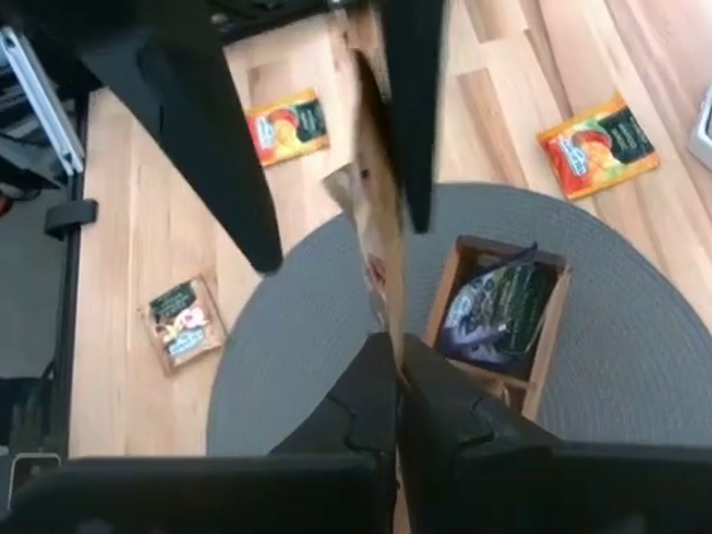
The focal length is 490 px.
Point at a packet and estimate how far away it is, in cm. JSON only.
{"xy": [600, 150], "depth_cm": 38.4}
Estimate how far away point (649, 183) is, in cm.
37.1
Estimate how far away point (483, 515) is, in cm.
5.5
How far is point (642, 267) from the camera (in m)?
0.35
